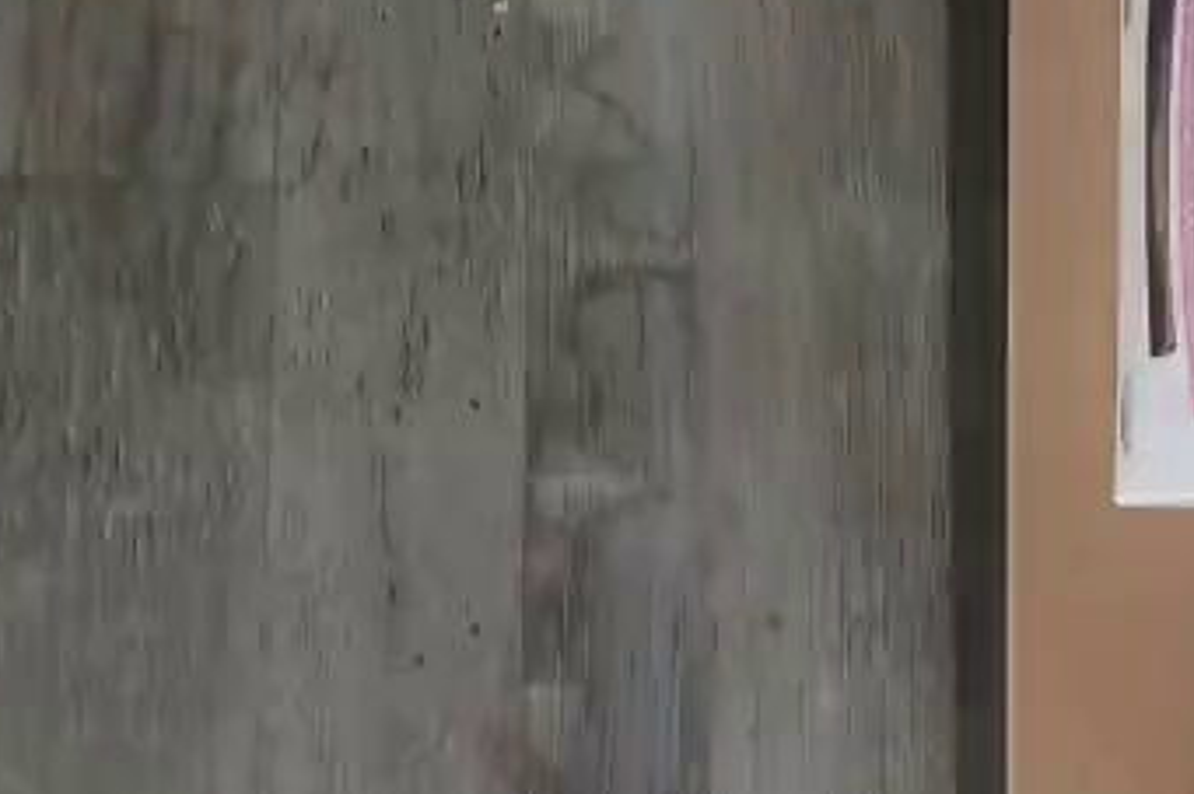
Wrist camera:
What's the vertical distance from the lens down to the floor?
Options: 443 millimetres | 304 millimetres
443 millimetres
